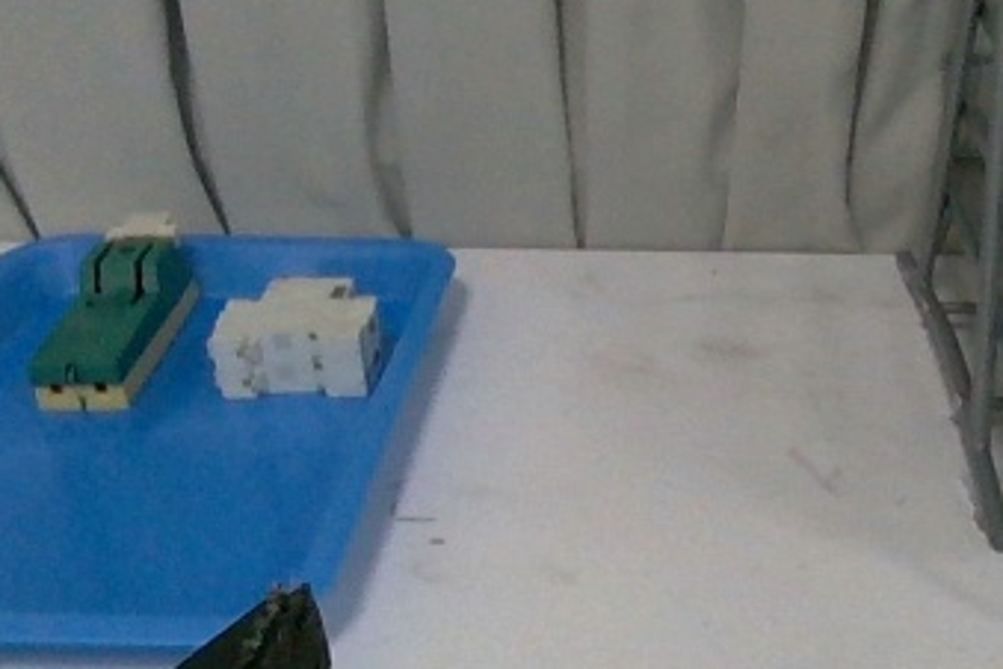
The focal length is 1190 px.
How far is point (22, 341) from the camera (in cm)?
64.1
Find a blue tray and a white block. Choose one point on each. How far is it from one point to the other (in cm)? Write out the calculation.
Blue tray: pixel (60, 472), depth ≈ 54.7 cm
White block: pixel (297, 341), depth ≈ 59.2 cm
Offset in the image plane ≈ 11.4 cm
Depth offset = 59.2 − 54.7 = 4.5 cm
Total distance = √(offset in the image plane² + depth offset²) = √(11.4² + 4.5²) = 12.3 cm
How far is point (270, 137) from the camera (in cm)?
70.4
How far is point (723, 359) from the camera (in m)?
0.650
